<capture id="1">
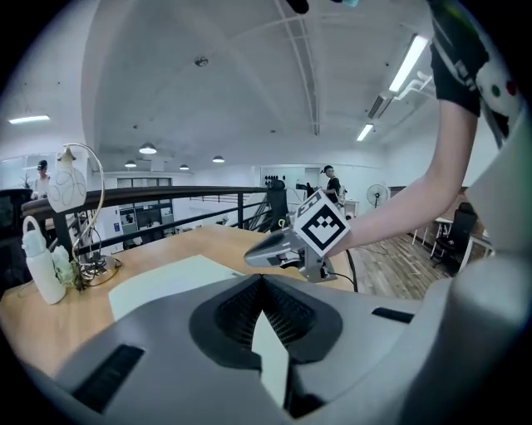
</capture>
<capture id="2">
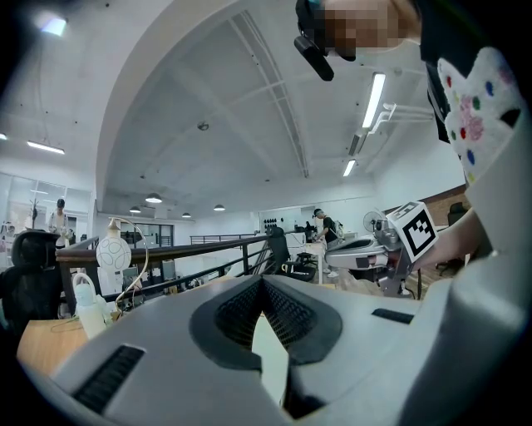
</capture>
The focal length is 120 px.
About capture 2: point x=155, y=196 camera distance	3.03 m
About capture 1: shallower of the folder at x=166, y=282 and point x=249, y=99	the folder at x=166, y=282
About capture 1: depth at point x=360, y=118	2.65 m
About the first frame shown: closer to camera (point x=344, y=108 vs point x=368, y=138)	point x=344, y=108
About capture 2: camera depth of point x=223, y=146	2.82 m
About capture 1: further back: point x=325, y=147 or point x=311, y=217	point x=325, y=147
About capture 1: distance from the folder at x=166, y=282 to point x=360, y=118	4.92 m
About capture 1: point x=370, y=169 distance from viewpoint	3.84 m
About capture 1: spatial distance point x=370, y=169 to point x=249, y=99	4.79 m
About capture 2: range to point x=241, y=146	2.90 m
